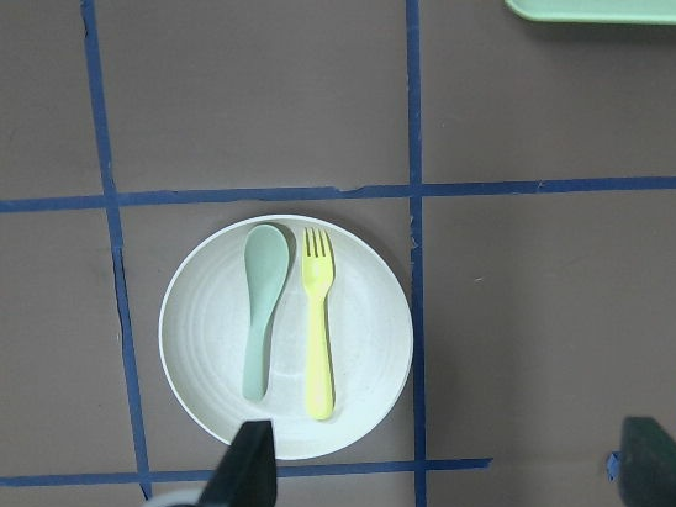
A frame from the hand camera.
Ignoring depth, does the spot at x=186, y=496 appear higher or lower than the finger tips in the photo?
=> lower
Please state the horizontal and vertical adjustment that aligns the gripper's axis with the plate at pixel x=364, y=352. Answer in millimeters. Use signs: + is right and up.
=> (-52, -75)
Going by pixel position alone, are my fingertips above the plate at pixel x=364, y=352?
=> no
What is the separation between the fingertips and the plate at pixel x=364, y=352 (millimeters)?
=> 325
